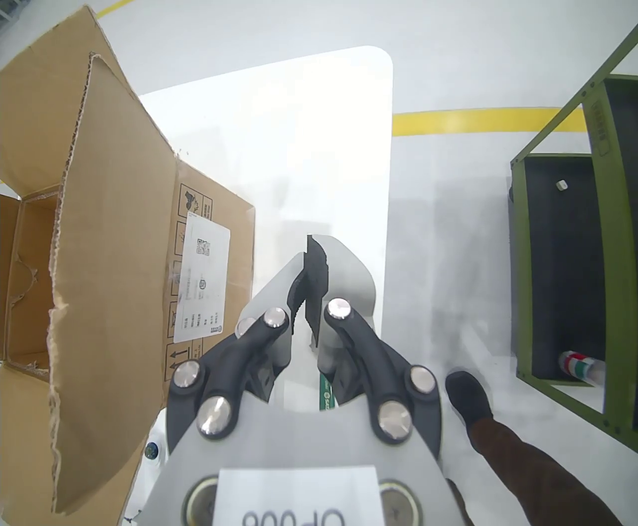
the depth at pixel column 194, row 375 in cm? Roughly is fine. Write numbers in words.
Seven centimetres
Which is at less depth: pixel column 378, row 411 or pixel column 134, row 269?
Pixel column 378, row 411
Need to know the nearer one: pixel column 175, row 119 or pixel column 305, row 35.
Pixel column 175, row 119
what's the real distance pixel column 175, row 119 to pixel column 194, row 375
(Unit: cm) Roughly is fine. Write numbers in words.
Fifty-five centimetres
Compare the depth of pixel column 225, row 67 and pixel column 439, row 10; which is closer to the camera?
Pixel column 439, row 10
